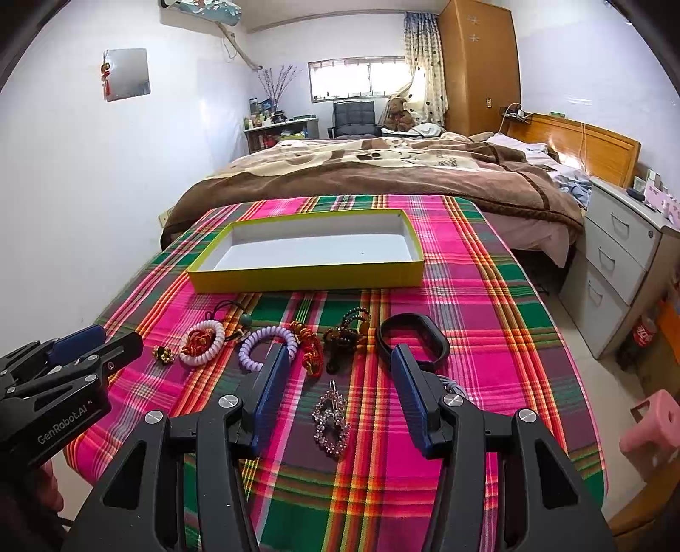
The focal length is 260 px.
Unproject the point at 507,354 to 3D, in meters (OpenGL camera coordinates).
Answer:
(0.151, -0.062, -0.192)

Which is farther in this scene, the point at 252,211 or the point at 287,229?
the point at 252,211

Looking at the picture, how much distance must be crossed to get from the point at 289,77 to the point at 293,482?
11.237 ft

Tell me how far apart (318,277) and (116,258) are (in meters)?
1.539

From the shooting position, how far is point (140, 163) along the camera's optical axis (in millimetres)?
1190

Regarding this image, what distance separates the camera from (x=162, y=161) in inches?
54.52

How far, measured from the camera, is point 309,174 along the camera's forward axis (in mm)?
912

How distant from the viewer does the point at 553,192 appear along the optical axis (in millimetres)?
719

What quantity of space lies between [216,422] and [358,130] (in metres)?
2.948

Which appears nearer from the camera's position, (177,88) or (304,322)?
(304,322)

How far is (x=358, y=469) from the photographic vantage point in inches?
5.37

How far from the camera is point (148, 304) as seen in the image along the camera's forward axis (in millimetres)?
297

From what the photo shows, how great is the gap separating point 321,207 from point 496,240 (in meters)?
0.325

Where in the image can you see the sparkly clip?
[331, 416]

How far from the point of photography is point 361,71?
2.267 metres

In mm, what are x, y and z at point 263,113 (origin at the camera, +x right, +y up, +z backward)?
(-863, 1992, -2477)

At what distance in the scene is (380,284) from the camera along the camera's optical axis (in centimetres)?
27.8

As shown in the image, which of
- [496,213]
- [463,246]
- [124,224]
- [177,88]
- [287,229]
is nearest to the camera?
[463,246]
